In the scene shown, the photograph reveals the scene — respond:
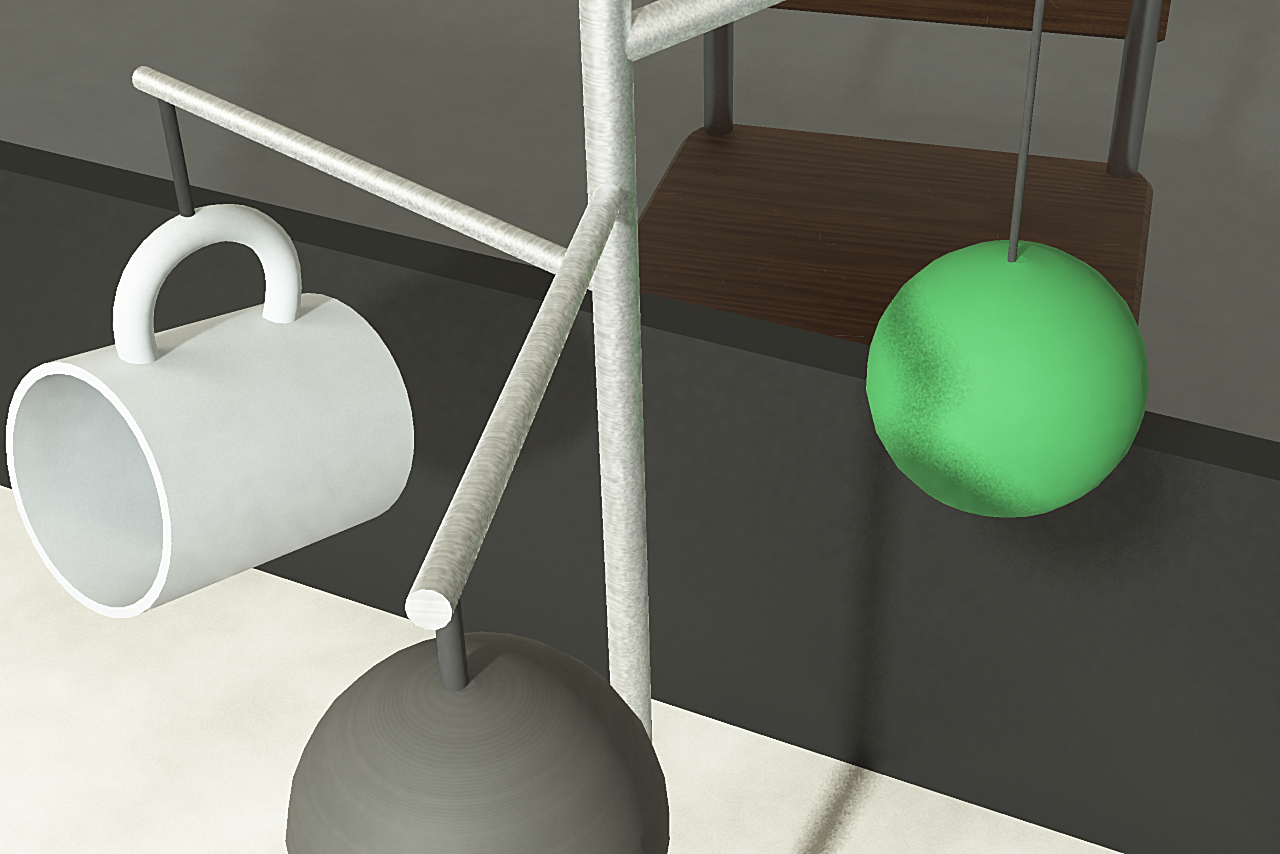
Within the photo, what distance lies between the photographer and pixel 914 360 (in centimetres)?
41.8

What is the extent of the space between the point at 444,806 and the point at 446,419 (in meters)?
0.466

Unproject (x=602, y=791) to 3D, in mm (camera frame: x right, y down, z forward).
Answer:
(-5, 49, 246)

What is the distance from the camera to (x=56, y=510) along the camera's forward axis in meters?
0.503

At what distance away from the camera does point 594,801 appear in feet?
0.803

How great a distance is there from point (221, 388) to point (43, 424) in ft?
0.194

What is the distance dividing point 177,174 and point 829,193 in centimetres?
122.6

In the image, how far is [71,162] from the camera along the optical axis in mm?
740

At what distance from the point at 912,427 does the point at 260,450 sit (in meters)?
0.172

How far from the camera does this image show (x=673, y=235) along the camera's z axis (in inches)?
62.53

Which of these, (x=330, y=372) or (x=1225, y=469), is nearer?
(x=330, y=372)

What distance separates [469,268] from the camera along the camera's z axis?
26.13 inches

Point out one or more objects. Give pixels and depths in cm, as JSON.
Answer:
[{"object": "ball", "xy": [1007, 379], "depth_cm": 40.6}]

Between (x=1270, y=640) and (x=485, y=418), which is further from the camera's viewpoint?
(x=485, y=418)

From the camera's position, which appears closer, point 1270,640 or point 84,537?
point 84,537

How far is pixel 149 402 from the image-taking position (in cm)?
45.8

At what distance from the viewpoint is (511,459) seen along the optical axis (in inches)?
10.41

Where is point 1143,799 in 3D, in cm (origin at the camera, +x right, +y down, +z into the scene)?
(17.9, 13.2, 64.5)
